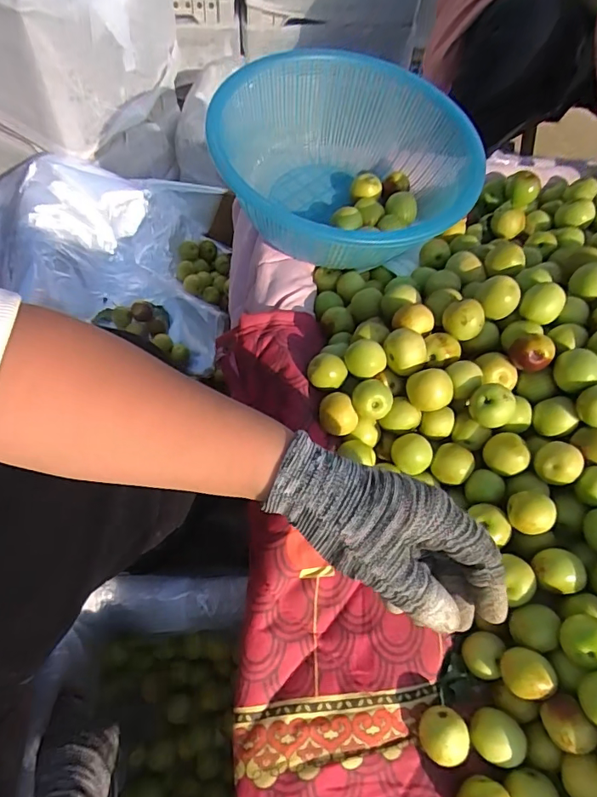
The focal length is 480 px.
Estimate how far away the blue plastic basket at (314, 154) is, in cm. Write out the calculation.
Edges: (210, 155), (485, 155)
True size ~ 29.0 cm
Apparent size = 485 - 210 = 275 px
Depth = focal length * true size / apparent size = 480 * 29.0 / 275 = 50.6 cm
